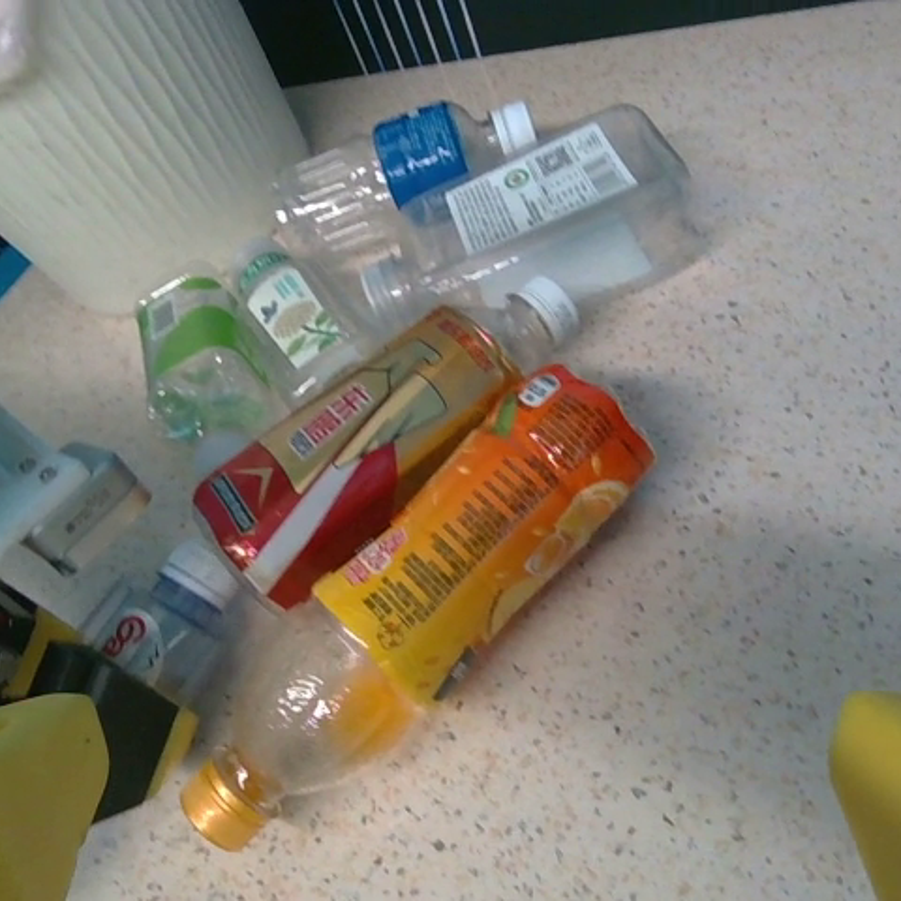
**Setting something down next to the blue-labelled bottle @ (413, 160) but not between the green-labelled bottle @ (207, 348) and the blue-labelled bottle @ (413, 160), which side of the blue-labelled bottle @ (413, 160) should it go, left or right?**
right

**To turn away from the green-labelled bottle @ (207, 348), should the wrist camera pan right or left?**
right

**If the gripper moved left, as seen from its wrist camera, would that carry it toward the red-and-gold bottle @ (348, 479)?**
yes

